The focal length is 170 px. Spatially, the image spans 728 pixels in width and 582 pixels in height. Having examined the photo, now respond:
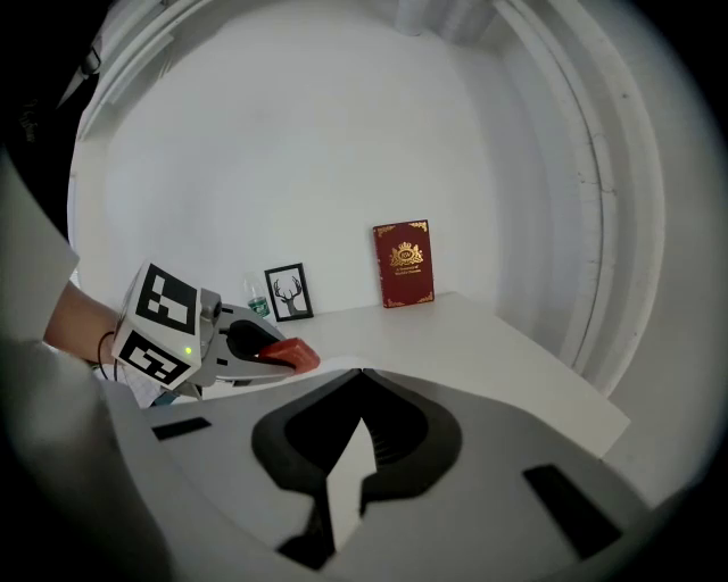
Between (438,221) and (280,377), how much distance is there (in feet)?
2.029

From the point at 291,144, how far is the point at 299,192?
0.193 m

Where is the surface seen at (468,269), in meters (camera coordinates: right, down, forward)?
(0.382, -0.065, 0.597)

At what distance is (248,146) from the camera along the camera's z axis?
0.473 m

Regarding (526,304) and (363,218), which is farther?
(526,304)

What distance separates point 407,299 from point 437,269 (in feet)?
0.520

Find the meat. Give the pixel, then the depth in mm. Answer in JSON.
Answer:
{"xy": [291, 354], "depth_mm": 190}

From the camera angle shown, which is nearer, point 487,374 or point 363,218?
point 487,374

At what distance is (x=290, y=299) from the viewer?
61.1 centimetres

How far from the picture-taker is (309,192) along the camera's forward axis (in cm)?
53.3

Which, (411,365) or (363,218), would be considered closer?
(411,365)

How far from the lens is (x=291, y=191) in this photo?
0.531 metres

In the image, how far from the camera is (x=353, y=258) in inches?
23.12

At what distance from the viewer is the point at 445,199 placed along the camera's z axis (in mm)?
536

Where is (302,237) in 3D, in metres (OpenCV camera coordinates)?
(-0.231, -0.177, 0.570)

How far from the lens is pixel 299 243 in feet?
1.889

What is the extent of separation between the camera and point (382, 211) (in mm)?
550

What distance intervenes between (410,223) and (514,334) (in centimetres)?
42.1
